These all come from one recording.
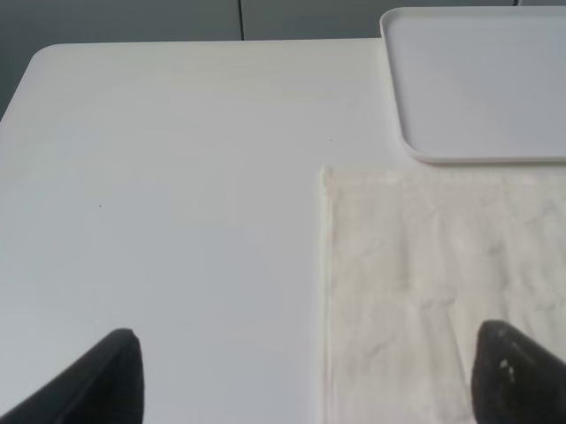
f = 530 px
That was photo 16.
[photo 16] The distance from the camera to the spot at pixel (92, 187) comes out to 48.3 cm.
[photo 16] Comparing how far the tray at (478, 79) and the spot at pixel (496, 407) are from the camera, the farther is the tray at (478, 79).
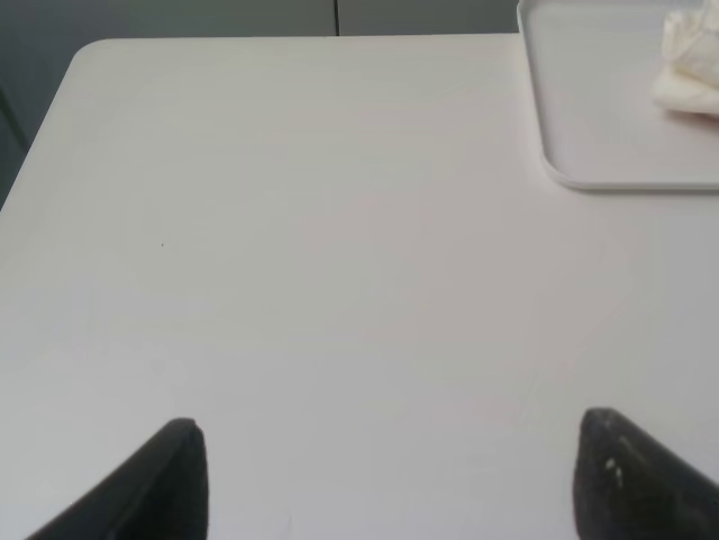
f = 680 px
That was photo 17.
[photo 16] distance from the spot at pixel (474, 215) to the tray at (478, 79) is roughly 20.4 cm
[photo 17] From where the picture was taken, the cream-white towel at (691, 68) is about 55.6 cm away.
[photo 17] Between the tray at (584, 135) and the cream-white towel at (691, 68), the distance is 10.3 cm.
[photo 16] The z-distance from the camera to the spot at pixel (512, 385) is 10.4 cm.
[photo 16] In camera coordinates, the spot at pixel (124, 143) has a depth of 52.0 cm.
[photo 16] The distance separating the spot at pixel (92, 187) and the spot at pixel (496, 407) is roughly 43.6 cm.
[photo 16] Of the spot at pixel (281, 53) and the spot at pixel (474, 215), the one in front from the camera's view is the spot at pixel (474, 215).
